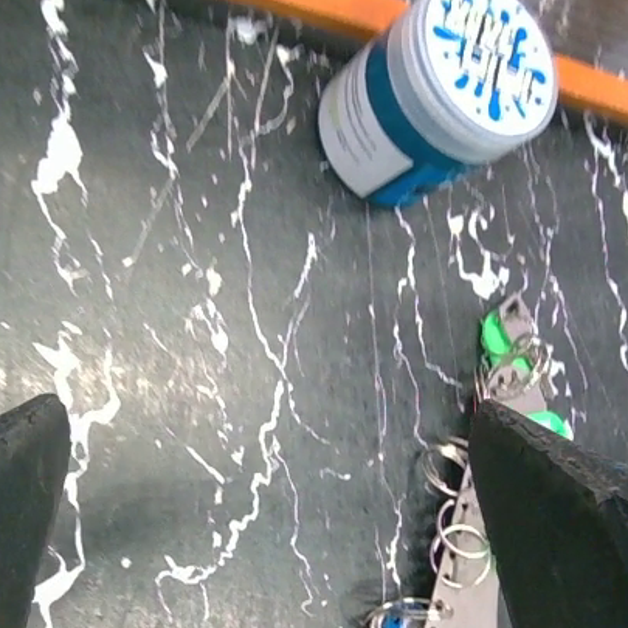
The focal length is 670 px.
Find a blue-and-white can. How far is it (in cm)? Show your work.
Location: (442, 95)
Edges: (346, 185), (532, 16)
Apparent size = sqrt((532 - 346)^2 + (185 - 16)^2) = 251 px
Real size: about 9.1 cm
Distance = focal length * real size / apparent size = 670 * 9.1 / 251 = 24.3 cm
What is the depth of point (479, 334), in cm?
30.0
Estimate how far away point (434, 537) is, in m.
0.271
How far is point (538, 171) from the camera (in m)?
0.338
